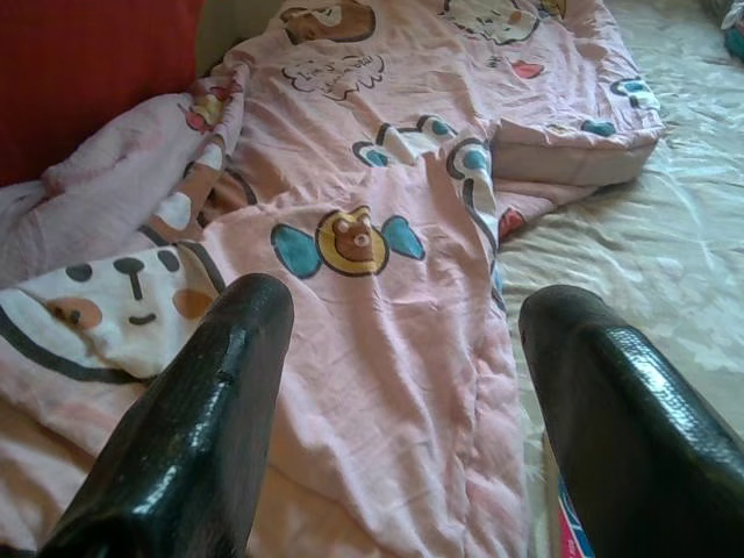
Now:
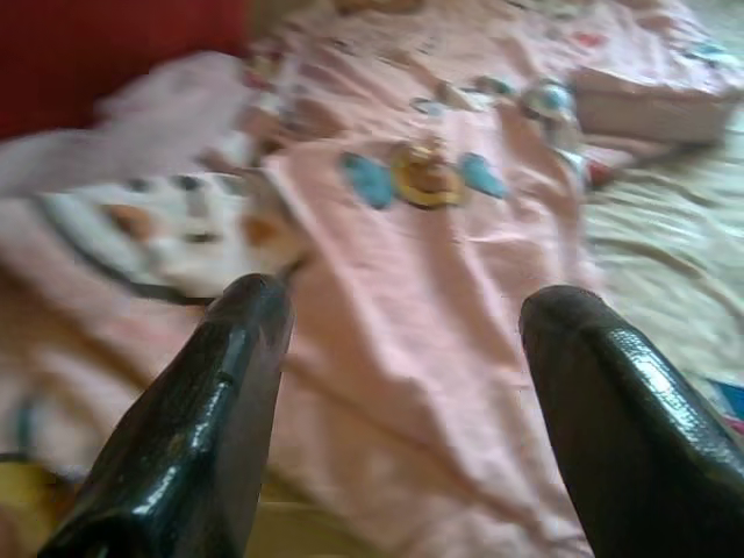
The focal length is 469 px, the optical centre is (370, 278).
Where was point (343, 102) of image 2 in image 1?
[284, 151]
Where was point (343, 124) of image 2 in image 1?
[281, 181]
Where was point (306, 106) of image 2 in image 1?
[249, 153]
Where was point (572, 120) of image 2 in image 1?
[488, 181]
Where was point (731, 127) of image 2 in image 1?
[649, 166]
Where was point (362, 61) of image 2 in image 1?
[307, 97]
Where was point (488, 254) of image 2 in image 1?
[405, 316]
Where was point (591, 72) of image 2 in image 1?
[512, 127]
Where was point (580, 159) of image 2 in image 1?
[494, 220]
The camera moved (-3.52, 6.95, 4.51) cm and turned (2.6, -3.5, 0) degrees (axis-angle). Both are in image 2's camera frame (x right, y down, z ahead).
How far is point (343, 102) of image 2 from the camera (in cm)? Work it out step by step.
Same point in image 1: (284, 151)
Lens distortion: small
With the camera's turn undone = (284, 151) rotated by (-2.6, 3.5, 0) degrees = (314, 175)
Parallax in y = 175 − 102 = 73 px
Pixels from centre = 175 − 278 = -103 px
Depth = (focal length × move down − pixels from centre × move ahead) / parallax = (469 × 6.95 − (-103) × 4.51) / 73 = (3259.55 − (-464.53)) / 73 = 3724.08 / 73 = 51.0 cm
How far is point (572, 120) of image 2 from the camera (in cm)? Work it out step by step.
Same point in image 1: (488, 181)
Lens distortion: small
With the camera's turn undone = (488, 181) rotated by (-2.6, 3.5, 0) degrees = (518, 202)
Parallax in y = 202 − 120 = 82 px
Pixels from centre = 202 − 278 = -76 px
Depth = (focal length × move down − pixels from centre × move ahead) / parallax = (469 × 6.95 − (-76) × 4.51) / 82 = (3259.55 − (-342.76)) / 82 = 3602.31 / 82 = 43.9 cm
